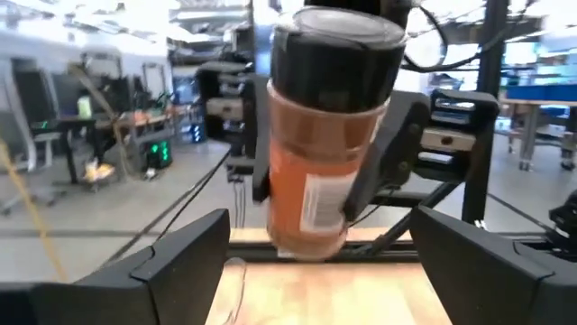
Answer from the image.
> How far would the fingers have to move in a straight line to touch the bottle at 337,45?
6.0 centimetres
